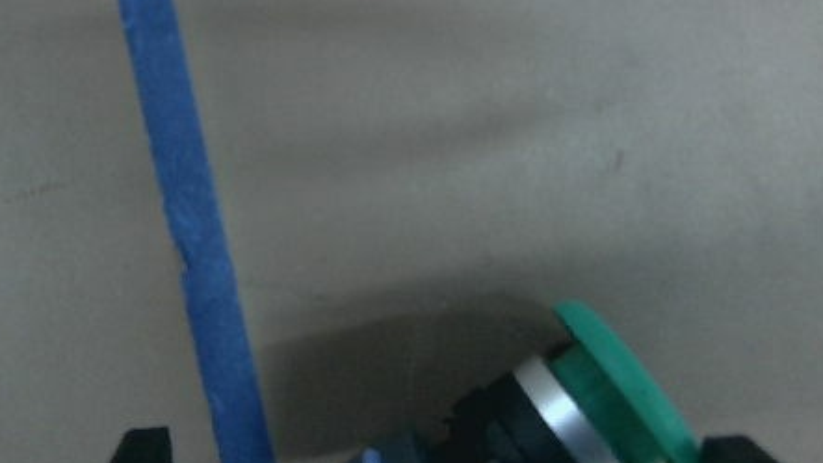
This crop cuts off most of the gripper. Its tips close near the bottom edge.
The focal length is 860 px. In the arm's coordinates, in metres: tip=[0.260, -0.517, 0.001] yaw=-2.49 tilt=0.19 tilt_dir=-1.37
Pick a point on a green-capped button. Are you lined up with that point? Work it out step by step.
Green-capped button: at (560, 447)
Where the gripper would land: (428, 444)
Offset right in the picture: about 0.021 m
Offset up in the picture: about 0.003 m
Picture right, in the arm's axes = (cos(yaw), sin(yaw)) = (cos(-2.49), sin(-2.49)) = (-0.795, -0.606)
Picture up, in the arm's axes = (-sin(yaw), cos(yaw)) = (0.606, -0.795)
Move = offset right * picture right + offset up * picture up = 0.021 * (-0.795, -0.606) + 0.003 * (0.606, -0.795) = (-0.015, -0.015) m
Target = tip + move = (0.260, -0.517) + (-0.015, -0.015) = (0.245, -0.532) m
Distance to move = sqrt((-0.015)^2 + (-0.015)^2) = 0.021 m
Lined up (within 0.02 m)? 0.021 >= 0.02, so no
